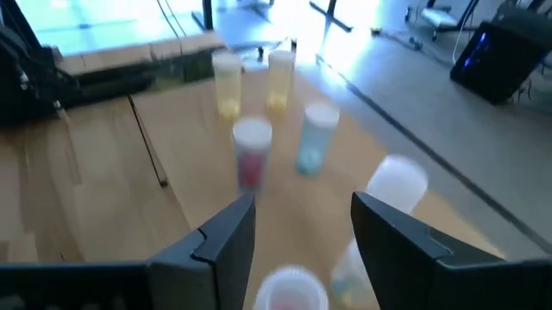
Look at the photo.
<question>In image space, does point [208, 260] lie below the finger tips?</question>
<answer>yes</answer>
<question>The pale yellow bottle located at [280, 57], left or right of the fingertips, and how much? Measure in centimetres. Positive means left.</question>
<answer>+1.2</answer>
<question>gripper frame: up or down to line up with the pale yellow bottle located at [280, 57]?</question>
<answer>up</answer>
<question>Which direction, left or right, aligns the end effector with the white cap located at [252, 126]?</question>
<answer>left</answer>
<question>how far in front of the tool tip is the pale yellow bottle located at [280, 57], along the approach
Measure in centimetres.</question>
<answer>17.5</answer>
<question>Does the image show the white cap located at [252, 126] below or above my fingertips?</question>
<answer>above</answer>
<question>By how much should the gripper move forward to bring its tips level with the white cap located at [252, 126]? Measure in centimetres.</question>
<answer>8.7</answer>
